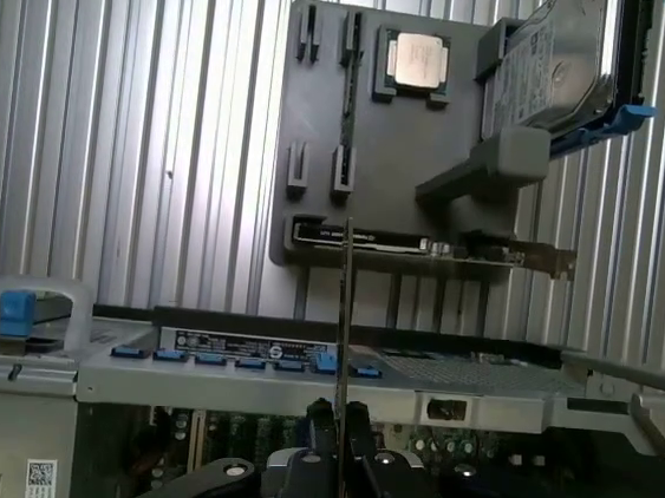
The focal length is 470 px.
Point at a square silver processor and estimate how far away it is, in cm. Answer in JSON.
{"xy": [417, 56], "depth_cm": 37.2}
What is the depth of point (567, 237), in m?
0.411
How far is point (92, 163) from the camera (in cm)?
36.8
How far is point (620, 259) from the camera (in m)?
0.417
